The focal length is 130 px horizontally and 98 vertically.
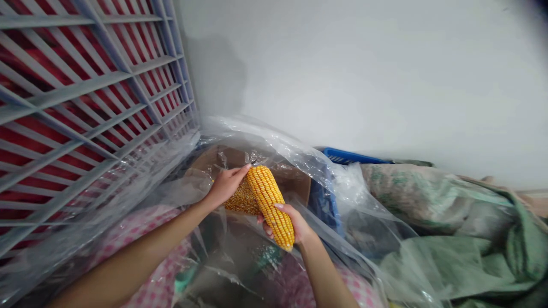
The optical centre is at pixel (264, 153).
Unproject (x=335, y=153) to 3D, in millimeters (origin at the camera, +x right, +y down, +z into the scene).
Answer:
(313, -1, 597)

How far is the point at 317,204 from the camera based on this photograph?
1.416 feet

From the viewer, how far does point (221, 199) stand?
0.240m

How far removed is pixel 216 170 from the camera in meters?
0.459

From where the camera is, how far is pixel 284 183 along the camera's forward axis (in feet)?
2.556

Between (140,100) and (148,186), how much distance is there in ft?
0.626

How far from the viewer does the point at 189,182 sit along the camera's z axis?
0.373 metres

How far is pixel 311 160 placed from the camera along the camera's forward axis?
1.255 ft

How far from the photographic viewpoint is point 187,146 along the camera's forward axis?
0.303 metres

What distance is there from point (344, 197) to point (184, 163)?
1.791ft

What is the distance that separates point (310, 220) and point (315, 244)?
0.360ft

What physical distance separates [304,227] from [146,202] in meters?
0.319

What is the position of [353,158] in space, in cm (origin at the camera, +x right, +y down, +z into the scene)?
(41.0, 2.9, 61.9)

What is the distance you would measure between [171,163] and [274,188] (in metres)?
0.220

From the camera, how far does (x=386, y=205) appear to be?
443mm

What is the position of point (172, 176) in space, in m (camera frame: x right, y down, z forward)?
(-0.303, 0.100, 0.442)

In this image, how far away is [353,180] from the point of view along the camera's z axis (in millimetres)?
472
